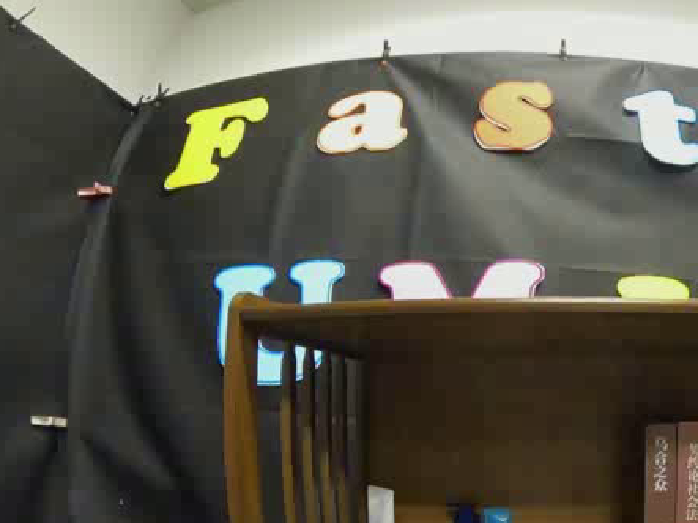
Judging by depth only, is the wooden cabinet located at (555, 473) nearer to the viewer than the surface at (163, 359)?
Yes

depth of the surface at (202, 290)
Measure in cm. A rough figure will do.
About 120 cm

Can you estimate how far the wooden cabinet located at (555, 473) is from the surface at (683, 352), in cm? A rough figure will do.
About 26 cm

